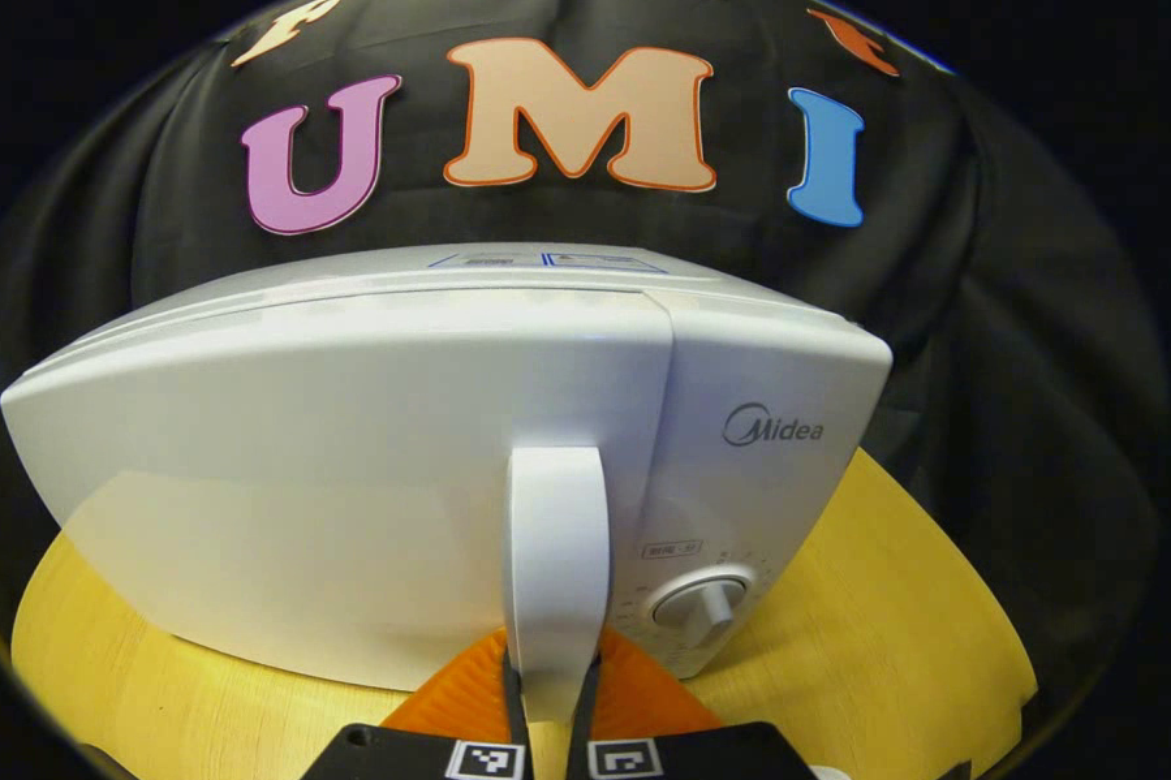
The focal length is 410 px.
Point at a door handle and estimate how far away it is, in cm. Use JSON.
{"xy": [556, 550], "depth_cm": 7.7}
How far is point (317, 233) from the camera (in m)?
0.47
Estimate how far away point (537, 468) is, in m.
0.08
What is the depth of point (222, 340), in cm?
6.9
